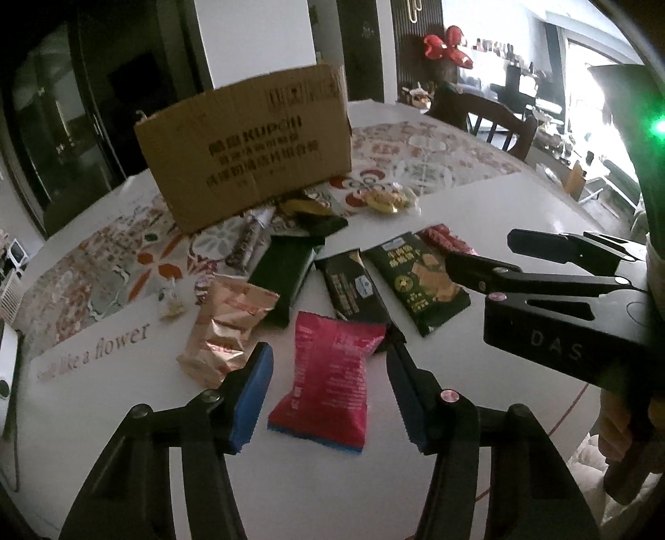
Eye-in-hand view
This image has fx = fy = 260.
Q: is the cardboard box @ <249, 148> nearer to camera compared to the surface at <478, 371>
A. Yes
B. No
A: B
Q: Is the black packet @ <353, 286> more distant from the camera than 50 centimeters?
A. Yes
B. No
A: B
Q: Depth to the green cracker packet @ <419, 283>, please.
A. 39 centimeters
B. 18 centimeters
A: B
Q: What's nearer the camera in this picture, the rose-gold packet @ <225, 327> or the surface at <354, 168>?
A. the surface at <354, 168>
B. the rose-gold packet @ <225, 327>
A: B
Q: Looking at this photo, would you say the dark green packet @ <284, 277> is nearer to the camera than the surface at <424, 226>?
A. No
B. Yes
A: B
Q: What is the depth value of the pink packet @ <328, 374>?
A. 7 centimeters
B. 27 centimeters
C. 56 centimeters
D. 13 centimeters
A: D
Q: the camera and the surface at <248, 113> less than 10 centimeters apart?
A. No
B. Yes
A: A
